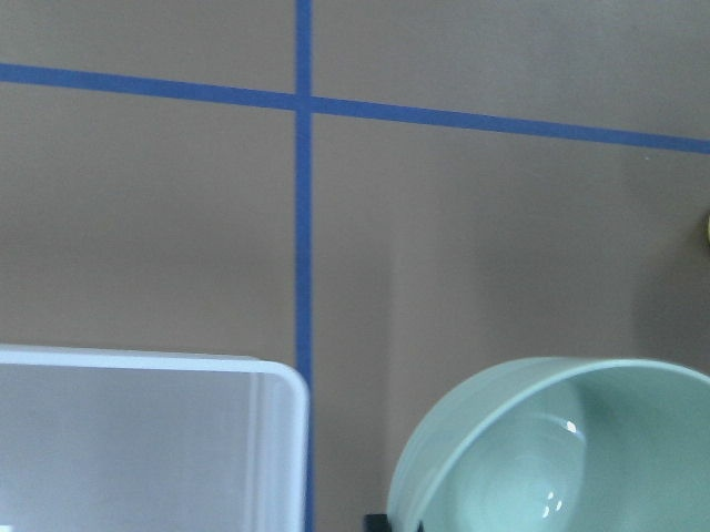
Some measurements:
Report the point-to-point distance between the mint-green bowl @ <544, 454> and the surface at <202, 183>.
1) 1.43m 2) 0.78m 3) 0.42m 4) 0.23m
4)
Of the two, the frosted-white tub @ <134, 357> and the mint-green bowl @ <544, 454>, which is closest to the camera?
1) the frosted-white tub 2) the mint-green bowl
2)
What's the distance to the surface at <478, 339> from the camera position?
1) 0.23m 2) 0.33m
2)
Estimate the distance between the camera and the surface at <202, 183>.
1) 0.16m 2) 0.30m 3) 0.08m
2)
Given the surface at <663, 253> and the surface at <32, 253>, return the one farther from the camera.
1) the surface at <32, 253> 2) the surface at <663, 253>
2)
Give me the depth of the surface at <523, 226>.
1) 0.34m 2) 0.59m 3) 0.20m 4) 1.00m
1)
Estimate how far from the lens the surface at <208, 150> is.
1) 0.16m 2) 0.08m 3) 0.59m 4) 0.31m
4)
